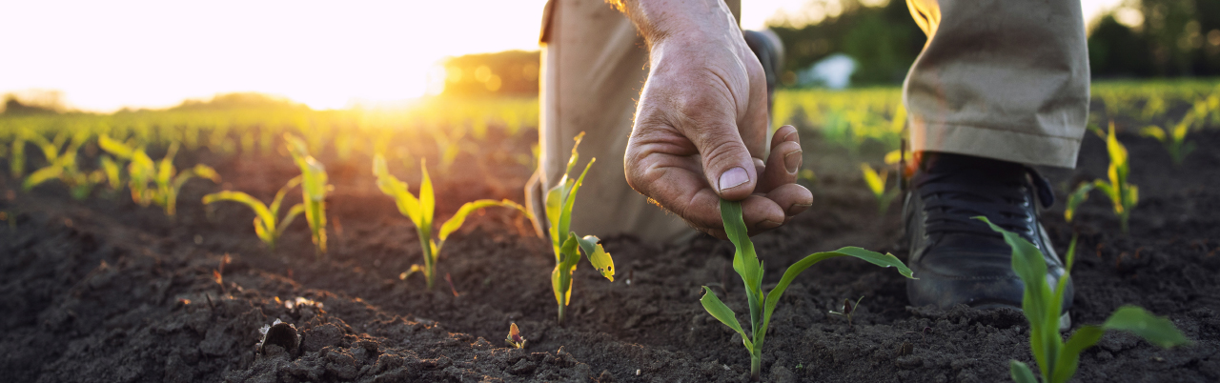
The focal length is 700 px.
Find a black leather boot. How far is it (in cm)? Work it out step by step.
Position in the image: (970, 240)
Endpoints: (955, 153), (991, 306)
Size in pixels = √((991 − 955)² + (306 − 153)²) = 157 px
Real size ≈ 14.4 cm
Distance = focal length × real size ÷ size in pixels = 700 × 14.4 ÷ 157 = 64.2 cm
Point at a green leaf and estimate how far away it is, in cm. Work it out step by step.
Position in the image: (818, 259)
Endpoints: (766, 295), (891, 253)
Size in pixels = √((891 − 766)² + (295 − 253)²) = 132 px
Real size ≈ 8.2 cm
Distance = focal length × real size ÷ size in pixels = 700 × 8.2 ÷ 132 = 43.5 cm
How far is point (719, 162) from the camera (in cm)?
44.9
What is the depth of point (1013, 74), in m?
0.636
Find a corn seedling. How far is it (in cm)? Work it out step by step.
Position in the image: (569, 239)
Endpoints: (561, 322), (576, 137)
Size in pixels = √((576 − 561)² + (322 − 137)²) = 186 px
Real size ≈ 14.7 cm
Distance = focal length × real size ÷ size in pixels = 700 × 14.7 ÷ 186 = 55.3 cm
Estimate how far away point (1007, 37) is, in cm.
63.1
